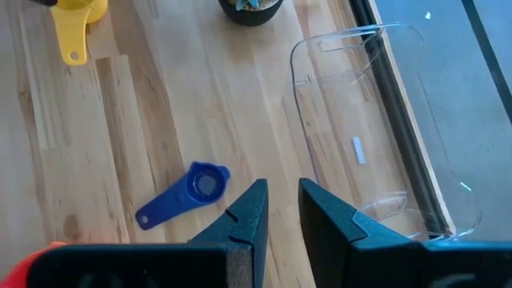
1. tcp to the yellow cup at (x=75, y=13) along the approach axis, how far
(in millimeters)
279 mm
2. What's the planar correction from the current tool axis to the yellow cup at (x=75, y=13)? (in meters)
left by 0.254 m, up by 0.100 m
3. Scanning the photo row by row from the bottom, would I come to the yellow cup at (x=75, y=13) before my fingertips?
no
